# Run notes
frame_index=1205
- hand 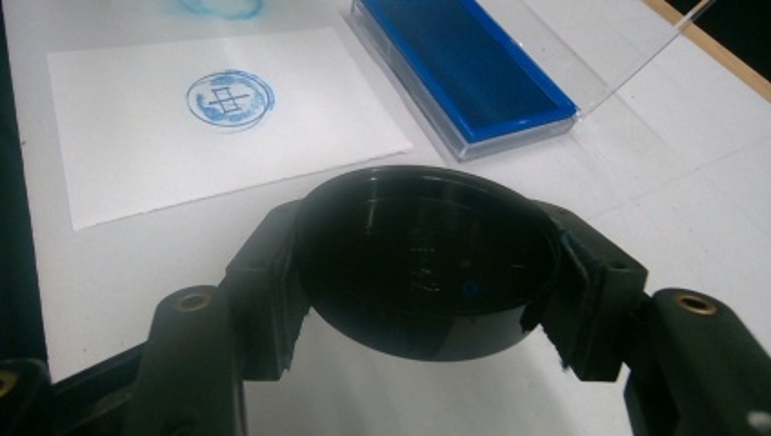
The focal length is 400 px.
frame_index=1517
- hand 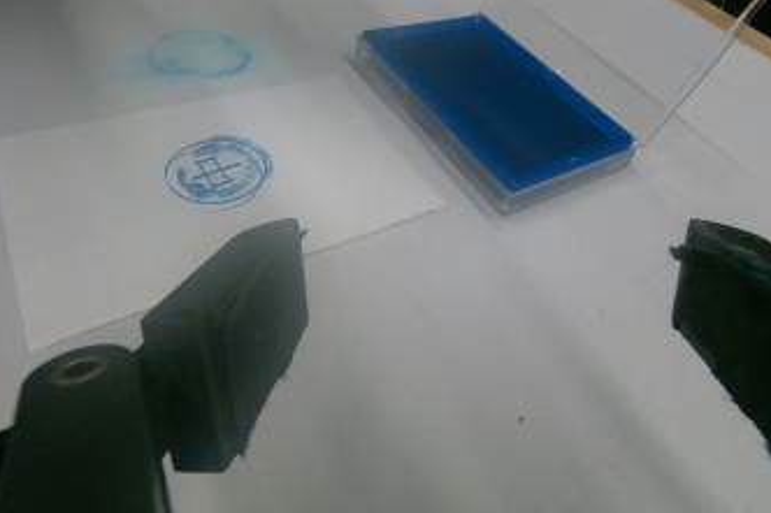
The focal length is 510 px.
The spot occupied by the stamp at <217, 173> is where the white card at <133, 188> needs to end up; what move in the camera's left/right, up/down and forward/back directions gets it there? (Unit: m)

right 0.027, then up 0.008, then forward 0.013

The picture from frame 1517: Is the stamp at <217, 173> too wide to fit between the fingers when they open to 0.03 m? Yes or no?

Yes

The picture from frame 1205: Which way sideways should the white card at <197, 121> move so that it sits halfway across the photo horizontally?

right

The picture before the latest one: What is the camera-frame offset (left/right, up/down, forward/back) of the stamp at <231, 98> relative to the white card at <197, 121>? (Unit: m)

right 0.012, then up 0.014, then forward 0.012

